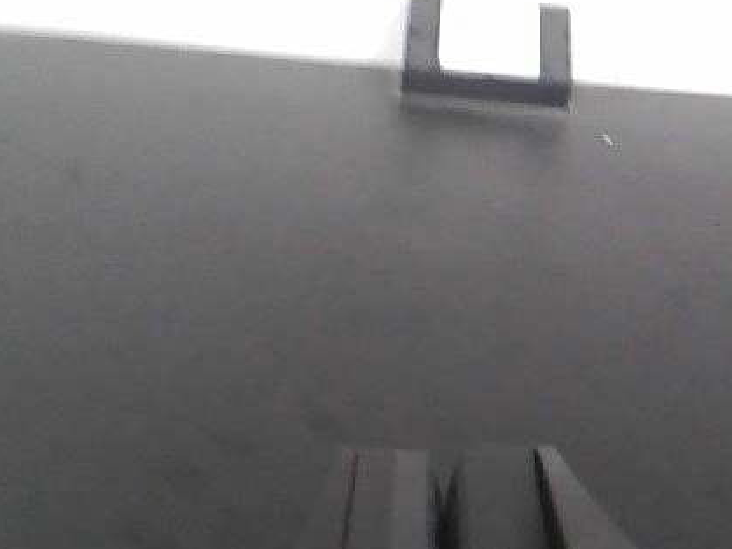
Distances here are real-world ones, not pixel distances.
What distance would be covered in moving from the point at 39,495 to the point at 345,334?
0.157m

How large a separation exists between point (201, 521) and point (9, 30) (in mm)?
668

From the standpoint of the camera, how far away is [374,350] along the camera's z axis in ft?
1.389

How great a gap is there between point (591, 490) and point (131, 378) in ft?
0.676

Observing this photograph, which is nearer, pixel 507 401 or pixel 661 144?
pixel 507 401

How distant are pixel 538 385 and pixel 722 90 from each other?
539 mm

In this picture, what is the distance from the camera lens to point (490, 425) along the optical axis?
1.236 feet

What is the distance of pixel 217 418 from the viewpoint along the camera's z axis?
37.6 centimetres

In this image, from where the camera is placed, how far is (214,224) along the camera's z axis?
0.533 metres

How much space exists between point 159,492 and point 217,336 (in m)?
0.105

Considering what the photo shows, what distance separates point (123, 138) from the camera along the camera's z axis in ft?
2.105

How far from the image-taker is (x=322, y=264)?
1.628 ft

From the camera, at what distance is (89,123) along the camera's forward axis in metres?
0.664

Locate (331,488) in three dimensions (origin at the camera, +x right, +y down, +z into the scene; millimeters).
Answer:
(-4, 26, 105)

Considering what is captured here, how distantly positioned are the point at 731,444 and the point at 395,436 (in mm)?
148

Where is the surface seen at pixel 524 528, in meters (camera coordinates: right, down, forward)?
(0.018, 0.029, 0.096)

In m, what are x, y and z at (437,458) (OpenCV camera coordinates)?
(0.030, 0.077, 0.357)

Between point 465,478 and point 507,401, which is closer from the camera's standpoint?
point 465,478

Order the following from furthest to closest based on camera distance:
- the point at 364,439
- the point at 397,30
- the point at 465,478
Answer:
the point at 397,30 > the point at 364,439 > the point at 465,478

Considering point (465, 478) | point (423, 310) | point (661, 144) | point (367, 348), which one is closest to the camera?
point (465, 478)

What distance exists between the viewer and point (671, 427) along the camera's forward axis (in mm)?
380

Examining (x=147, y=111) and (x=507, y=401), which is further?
(x=147, y=111)

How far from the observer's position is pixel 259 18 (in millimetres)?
826
